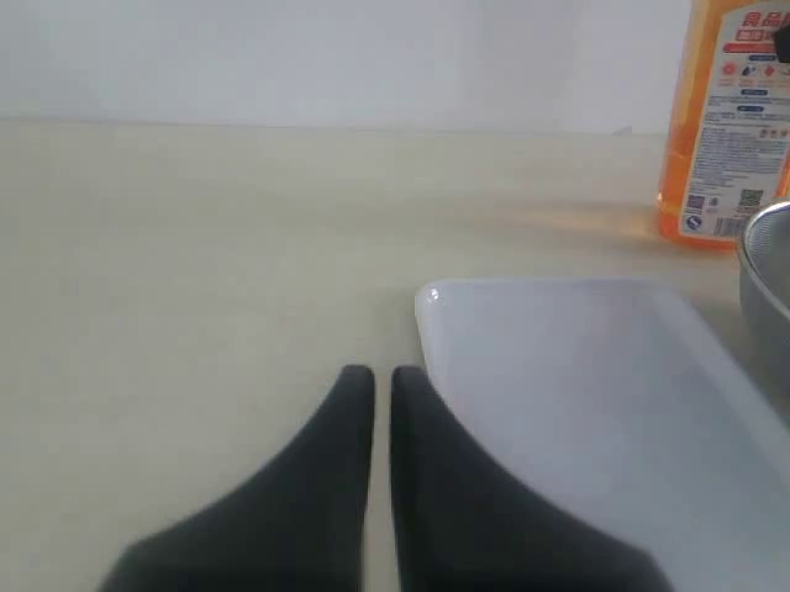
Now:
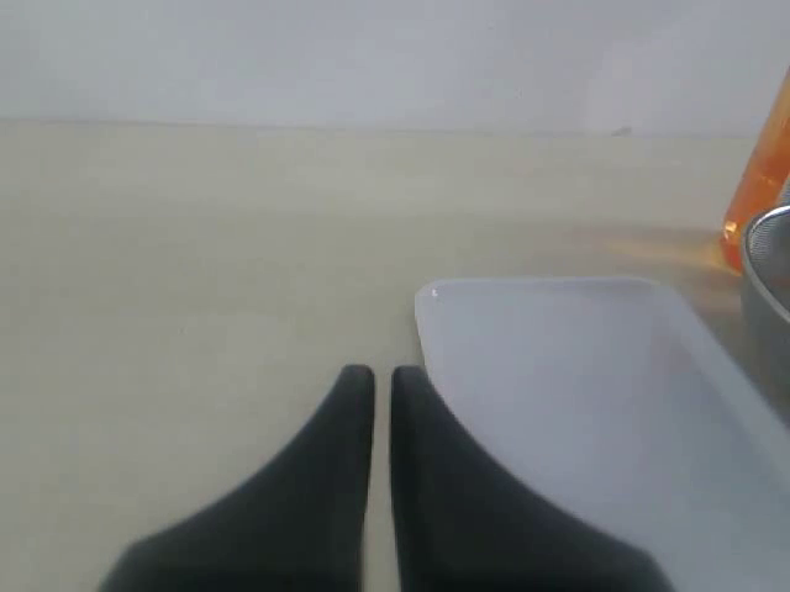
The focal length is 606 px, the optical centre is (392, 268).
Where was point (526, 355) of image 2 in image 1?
[525, 354]
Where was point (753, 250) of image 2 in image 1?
[753, 248]
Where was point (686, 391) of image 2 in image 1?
[686, 389]
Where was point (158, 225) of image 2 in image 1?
[155, 225]
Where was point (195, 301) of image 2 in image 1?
[193, 302]
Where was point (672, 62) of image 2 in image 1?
[669, 60]
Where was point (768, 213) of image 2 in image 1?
[764, 210]
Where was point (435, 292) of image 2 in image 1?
[435, 293]
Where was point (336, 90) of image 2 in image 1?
[333, 90]
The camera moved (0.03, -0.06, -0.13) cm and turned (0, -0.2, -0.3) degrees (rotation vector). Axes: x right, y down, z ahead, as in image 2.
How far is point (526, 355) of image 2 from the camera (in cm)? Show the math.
In image 1: (525, 354)
Lens distortion: small
Without the rotation = (525, 354) rotated by (0, 0.2, 0.3) degrees = (527, 355)
Disparity in x = 527 - 526 = 1 px, too small to triangulate
Estimated depth ≈ 40.2 cm
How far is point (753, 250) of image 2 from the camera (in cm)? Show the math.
In image 1: (753, 248)
Lens distortion: small
Without the rotation = (753, 248) rotated by (0, 0.2, 0.3) degrees = (756, 250)
Disparity in x = 756 - 753 = 3 px, too small to triangulate
Estimated depth ≈ 41.0 cm
